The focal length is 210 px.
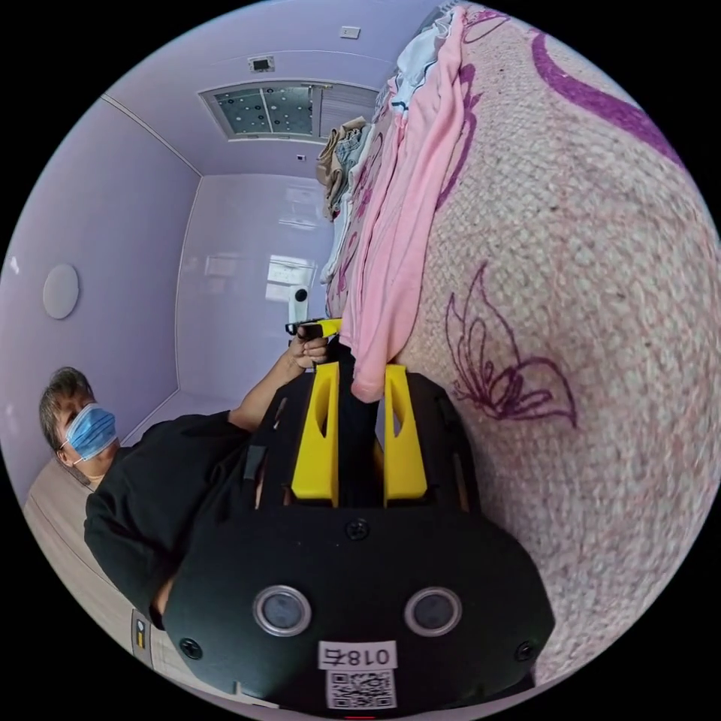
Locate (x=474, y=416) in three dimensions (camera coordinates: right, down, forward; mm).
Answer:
(50, 22, 85)

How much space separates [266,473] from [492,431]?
0.086 m

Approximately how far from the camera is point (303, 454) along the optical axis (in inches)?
2.73

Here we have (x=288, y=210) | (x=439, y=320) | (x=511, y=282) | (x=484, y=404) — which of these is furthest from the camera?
(x=288, y=210)

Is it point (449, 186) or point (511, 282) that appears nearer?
point (511, 282)

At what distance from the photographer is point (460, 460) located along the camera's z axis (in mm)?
67

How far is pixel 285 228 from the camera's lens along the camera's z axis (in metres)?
2.420

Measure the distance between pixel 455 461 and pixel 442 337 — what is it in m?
0.062

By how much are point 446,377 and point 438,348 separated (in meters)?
0.017

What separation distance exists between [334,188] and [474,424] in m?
1.115

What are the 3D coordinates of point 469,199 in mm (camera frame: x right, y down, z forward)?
(48, -75, 69)

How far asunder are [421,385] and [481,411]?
0.102 feet

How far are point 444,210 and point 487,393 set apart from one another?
95 mm

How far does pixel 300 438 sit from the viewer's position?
0.245 feet

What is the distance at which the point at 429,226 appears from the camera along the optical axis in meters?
0.102

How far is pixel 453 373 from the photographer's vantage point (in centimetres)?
10.0

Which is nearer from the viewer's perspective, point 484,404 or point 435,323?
point 484,404

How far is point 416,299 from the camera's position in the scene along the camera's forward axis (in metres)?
0.125

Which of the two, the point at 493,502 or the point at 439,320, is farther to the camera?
the point at 439,320

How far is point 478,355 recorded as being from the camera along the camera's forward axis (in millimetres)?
78

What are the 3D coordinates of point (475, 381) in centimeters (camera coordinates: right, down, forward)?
(4.8, 0.6, 8.3)

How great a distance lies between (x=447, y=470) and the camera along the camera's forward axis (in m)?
0.064

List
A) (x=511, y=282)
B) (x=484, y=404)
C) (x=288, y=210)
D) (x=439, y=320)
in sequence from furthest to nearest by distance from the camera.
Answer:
(x=288, y=210)
(x=439, y=320)
(x=484, y=404)
(x=511, y=282)
